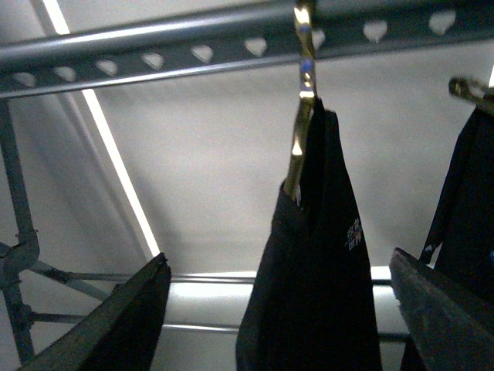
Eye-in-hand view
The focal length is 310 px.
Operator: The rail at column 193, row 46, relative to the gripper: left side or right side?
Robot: left
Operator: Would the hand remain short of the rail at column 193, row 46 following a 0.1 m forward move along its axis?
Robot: Yes.
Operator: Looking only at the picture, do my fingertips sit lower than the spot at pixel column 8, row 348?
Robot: No.
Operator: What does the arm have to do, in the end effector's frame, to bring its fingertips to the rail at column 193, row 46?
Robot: Left: 0.062 m, up: 0.040 m, forward: 0.254 m.
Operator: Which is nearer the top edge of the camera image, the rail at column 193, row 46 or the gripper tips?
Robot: The rail at column 193, row 46.
